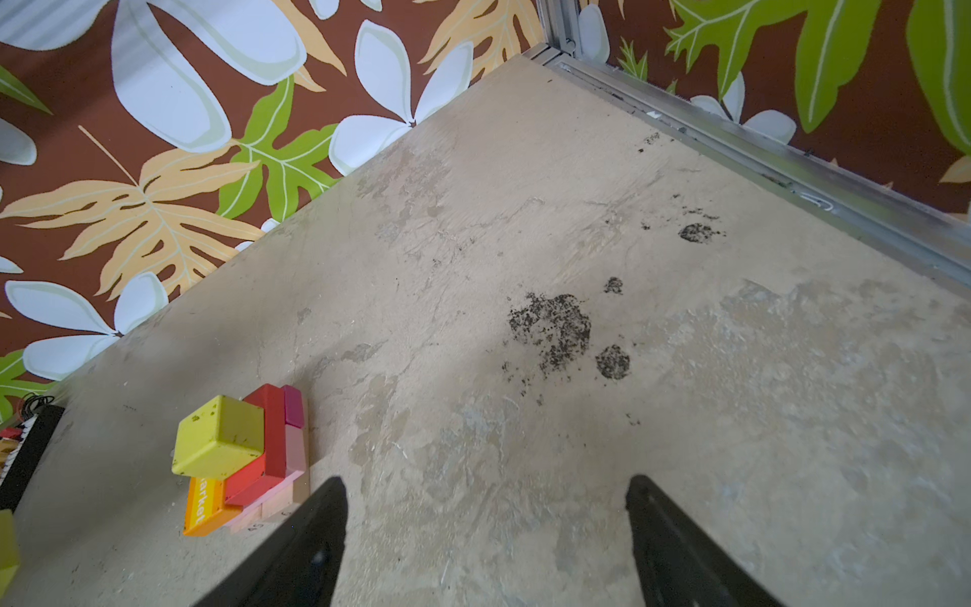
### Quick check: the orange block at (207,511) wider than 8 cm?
No.

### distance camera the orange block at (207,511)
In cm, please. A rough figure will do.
Roughly 19 cm.

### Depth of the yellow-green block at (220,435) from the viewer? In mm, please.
Roughly 178 mm.

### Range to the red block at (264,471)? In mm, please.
Roughly 191 mm.

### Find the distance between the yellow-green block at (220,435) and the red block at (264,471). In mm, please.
Roughly 31 mm.

